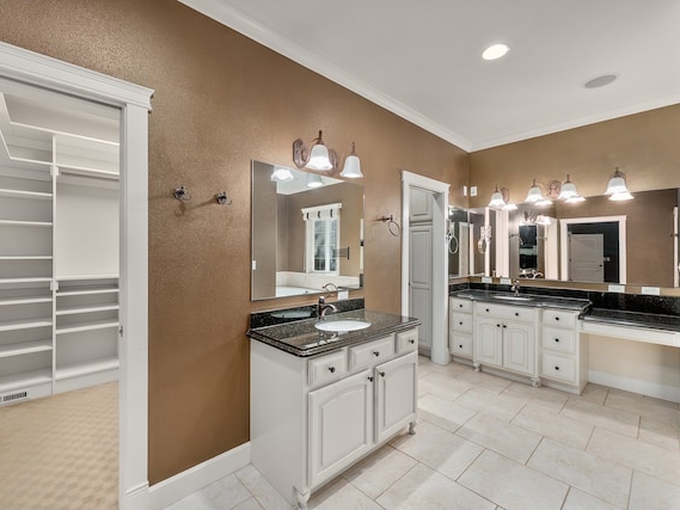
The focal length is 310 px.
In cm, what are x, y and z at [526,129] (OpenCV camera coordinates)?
(225, -152, 390)

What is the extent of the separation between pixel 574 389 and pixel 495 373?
0.72 metres

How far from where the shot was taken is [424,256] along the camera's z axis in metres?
4.25

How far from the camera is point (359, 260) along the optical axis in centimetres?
289

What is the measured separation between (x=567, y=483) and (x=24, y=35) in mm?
3740

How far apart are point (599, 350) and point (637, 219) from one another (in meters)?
1.43

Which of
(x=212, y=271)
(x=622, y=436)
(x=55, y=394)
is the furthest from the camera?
(x=55, y=394)

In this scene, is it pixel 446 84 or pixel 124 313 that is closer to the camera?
pixel 124 313

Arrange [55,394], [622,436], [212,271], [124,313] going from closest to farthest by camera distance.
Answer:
[124,313] → [212,271] → [622,436] → [55,394]

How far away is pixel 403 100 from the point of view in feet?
10.5

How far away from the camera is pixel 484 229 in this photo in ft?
14.0

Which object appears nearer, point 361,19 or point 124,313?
point 124,313

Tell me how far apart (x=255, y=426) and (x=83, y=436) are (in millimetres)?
1464

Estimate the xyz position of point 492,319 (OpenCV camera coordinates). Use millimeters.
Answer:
(1721, 732, 3632)

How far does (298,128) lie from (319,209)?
64 centimetres

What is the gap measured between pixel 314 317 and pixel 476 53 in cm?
237

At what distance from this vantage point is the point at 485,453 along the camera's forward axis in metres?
2.28

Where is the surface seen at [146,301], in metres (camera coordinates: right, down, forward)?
(-1.05, 0.25, 1.66)

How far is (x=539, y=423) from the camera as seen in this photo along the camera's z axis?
2.70 m

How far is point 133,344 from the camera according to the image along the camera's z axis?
1613mm

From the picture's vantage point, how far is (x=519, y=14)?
2.03 meters

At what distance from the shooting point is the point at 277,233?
2260 millimetres
